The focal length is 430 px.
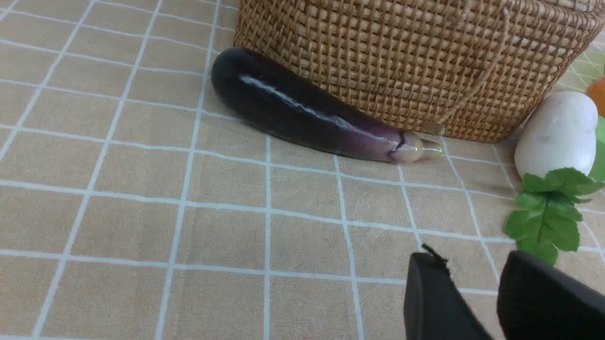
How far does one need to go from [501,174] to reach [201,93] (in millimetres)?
244

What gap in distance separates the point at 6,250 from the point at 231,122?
0.148 meters

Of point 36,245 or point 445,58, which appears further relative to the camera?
point 445,58

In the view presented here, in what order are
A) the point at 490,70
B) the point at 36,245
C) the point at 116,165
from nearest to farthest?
the point at 36,245 < the point at 116,165 < the point at 490,70

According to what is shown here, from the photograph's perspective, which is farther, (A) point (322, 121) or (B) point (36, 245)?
(A) point (322, 121)

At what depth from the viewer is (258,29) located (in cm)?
29.7

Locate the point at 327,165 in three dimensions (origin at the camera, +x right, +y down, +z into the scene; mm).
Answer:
(15, -7, 291)

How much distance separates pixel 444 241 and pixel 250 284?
0.438ft

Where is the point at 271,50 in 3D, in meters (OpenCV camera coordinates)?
(-0.023, -0.085, 0.293)

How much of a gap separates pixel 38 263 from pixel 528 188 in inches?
11.82

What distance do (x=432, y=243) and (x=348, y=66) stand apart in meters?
0.126

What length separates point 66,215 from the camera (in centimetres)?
21.0

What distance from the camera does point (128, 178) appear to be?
23.5 centimetres

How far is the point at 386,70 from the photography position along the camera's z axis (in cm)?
28.5

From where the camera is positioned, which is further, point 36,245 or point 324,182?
point 324,182

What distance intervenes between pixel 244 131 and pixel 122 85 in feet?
0.279

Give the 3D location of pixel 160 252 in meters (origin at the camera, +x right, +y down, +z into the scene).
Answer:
(-0.071, 0.038, 0.211)

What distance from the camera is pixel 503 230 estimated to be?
0.985 feet

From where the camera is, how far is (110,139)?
24.9 centimetres

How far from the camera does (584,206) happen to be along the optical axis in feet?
1.161

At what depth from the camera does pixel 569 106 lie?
0.321m

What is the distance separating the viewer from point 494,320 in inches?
9.67

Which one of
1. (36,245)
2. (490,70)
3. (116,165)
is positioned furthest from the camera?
(490,70)
